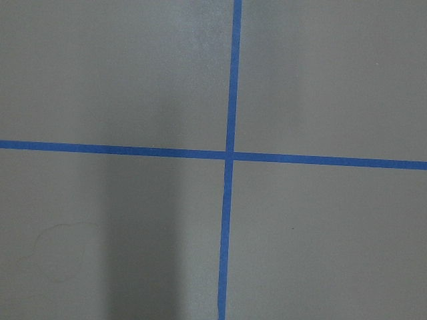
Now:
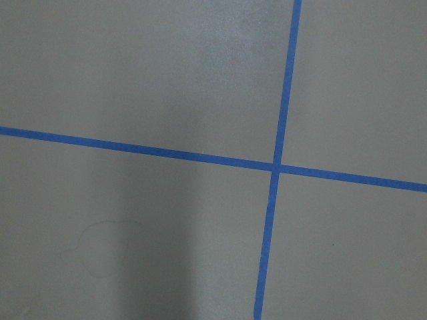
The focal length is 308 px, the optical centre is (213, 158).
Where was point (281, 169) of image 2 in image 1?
[234, 156]
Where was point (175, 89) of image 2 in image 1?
[120, 84]
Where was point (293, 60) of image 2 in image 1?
[238, 44]
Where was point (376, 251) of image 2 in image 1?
[337, 231]
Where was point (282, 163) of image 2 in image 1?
[235, 150]
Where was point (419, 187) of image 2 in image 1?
[376, 163]
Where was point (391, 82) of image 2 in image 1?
[341, 59]
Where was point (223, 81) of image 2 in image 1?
[169, 72]
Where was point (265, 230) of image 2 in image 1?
[223, 220]
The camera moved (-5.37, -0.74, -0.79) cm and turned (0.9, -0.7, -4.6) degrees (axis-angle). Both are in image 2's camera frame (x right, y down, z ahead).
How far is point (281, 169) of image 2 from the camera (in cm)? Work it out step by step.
Same point in image 1: (234, 156)
Lens distortion: small
With the camera's turn undone = (234, 156) rotated by (-0.9, 0.7, 4.6) degrees = (238, 163)
Disparity in x = 238 - 281 = -43 px
Pixels from centre = 238 - 213 = 25 px
Depth = (focal length * move right - pixels from centre * move ahead) / disparity = (308 * (-5.37) - 25 * (-0.79)) / (-43) = (-1653.96 - (-19.75)) / (-43) = -1634.21 / (-43) = 38.0 cm
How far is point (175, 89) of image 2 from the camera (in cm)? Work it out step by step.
Same point in image 1: (120, 84)
Lens distortion: small
With the camera's turn undone = (120, 84) rotated by (-0.9, 0.7, 4.6) degrees = (130, 82)
Disparity in x = 130 - 175 = -45 px
Pixels from centre = 130 - 213 = -83 px
Depth = (focal length * move right - pixels from centre * move ahead) / disparity = (308 * (-5.37) - (-83) * (-0.79)) / (-45) = (-1653.96 - 65.57) / (-45) = -1719.53 / (-45) = 38.2 cm
